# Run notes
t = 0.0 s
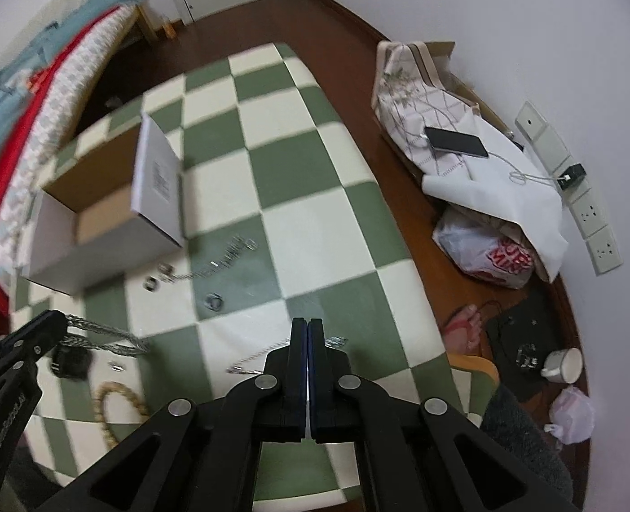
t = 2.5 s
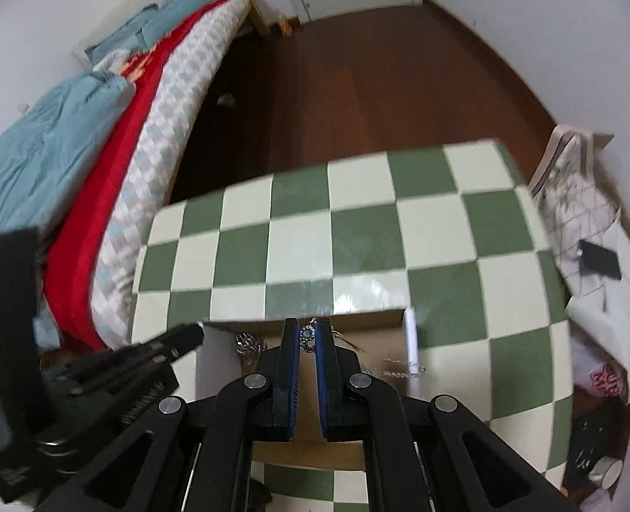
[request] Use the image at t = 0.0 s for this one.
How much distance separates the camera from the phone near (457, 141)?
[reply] 52.0 cm
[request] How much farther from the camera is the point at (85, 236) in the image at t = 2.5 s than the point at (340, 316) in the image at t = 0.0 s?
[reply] 19.0 cm
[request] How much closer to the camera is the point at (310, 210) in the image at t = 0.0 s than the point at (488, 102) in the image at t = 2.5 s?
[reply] 57.7 cm
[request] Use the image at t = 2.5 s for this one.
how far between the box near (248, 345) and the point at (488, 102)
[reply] 115.6 cm
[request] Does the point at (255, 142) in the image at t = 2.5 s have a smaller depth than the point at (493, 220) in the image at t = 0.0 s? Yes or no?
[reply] no
